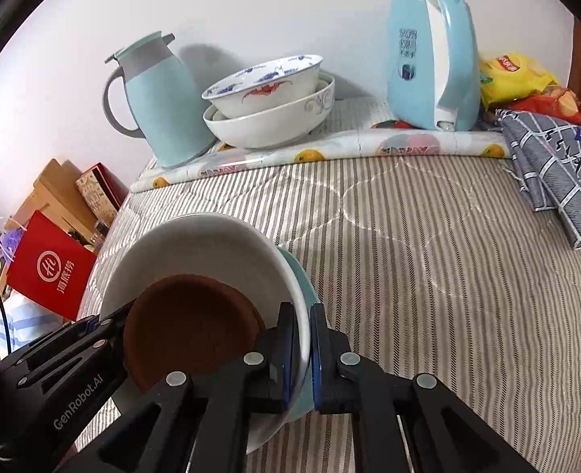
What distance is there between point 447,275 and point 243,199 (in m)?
0.240

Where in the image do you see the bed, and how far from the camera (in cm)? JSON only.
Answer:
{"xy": [437, 275], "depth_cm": 18.5}

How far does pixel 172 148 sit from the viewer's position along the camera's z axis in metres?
0.368

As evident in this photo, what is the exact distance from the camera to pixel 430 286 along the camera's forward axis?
0.598 ft

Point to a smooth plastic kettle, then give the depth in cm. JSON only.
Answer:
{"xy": [433, 56], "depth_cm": 19.8}

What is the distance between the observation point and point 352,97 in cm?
39.8

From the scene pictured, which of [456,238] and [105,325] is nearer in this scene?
[105,325]

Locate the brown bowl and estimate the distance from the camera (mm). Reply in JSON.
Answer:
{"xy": [191, 327], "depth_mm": 116}

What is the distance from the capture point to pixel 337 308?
0.195 m

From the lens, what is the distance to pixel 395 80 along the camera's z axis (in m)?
0.271

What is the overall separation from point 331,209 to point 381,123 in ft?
0.603

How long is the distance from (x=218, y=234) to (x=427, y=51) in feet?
1.000

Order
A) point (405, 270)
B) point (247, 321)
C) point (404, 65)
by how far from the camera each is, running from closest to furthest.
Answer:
point (247, 321), point (405, 270), point (404, 65)

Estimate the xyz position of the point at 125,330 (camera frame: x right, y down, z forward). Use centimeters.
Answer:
(-8.5, 4.7, 9.9)

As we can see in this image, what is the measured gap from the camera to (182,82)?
313 mm

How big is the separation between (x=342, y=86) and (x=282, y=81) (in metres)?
0.199

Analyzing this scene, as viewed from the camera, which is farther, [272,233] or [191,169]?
[191,169]

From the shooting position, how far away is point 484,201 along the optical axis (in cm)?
21.0

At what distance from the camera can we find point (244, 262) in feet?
0.429

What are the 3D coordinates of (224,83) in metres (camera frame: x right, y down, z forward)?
(-0.111, -0.253, 0.344)
